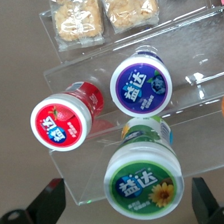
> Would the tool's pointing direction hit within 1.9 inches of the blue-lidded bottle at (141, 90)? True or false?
False.
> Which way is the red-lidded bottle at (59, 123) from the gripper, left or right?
left
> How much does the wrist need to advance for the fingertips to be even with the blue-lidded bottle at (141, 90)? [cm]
4.2
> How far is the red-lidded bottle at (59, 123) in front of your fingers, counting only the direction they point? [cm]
5.2
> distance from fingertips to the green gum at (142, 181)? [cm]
1.4
